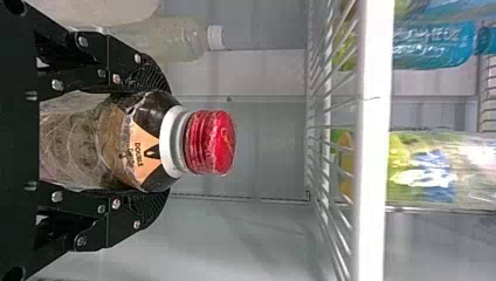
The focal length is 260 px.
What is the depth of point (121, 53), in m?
0.136
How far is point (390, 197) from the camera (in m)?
0.182
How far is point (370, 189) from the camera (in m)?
0.126
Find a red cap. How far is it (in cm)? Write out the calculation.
Pixel: (211, 131)
Edge pixels: (209, 110), (209, 173)
Size in pixels = 173 - 110 = 63 px
Actual size ≈ 3.8 cm
Depth = focal length * actual size / size in pixels = 260 * 3.8 / 63 = 15.7 cm
